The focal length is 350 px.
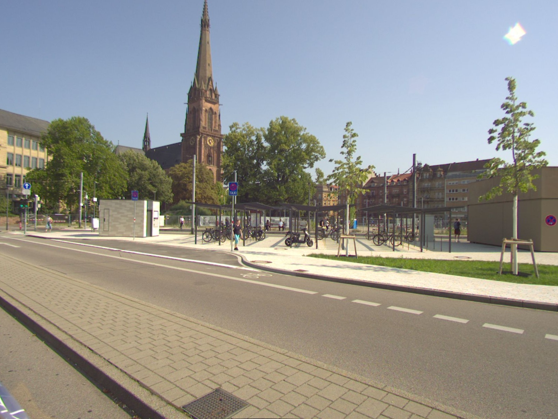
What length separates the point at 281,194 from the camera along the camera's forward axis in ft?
203

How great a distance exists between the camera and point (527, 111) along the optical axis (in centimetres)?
1068

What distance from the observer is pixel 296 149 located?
212 ft

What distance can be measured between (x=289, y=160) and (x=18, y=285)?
58088 mm

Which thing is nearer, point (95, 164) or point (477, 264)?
point (477, 264)

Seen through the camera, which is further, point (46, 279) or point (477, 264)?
point (477, 264)

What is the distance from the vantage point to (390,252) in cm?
1930

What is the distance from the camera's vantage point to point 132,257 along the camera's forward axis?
13909 mm

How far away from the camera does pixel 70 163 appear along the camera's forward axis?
62.9m

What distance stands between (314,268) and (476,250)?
565 inches

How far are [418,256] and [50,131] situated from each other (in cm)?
7196

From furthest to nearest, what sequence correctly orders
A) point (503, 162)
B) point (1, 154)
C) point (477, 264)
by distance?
point (1, 154), point (477, 264), point (503, 162)

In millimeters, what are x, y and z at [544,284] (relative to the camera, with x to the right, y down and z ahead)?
(6791, 1847, 9199)

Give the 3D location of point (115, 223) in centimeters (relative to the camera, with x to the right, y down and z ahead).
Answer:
(-1259, 102, 2631)

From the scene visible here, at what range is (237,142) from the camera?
6864cm

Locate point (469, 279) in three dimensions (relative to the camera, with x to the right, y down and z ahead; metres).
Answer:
(5.12, 1.83, 9.61)

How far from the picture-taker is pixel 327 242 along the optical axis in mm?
26263

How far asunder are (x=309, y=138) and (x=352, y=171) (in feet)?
156

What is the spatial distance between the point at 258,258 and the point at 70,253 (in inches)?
320

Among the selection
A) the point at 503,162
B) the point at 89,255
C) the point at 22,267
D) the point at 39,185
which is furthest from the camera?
the point at 39,185

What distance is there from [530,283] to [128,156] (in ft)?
259

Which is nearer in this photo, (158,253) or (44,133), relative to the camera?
(158,253)

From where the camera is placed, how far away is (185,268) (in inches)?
427
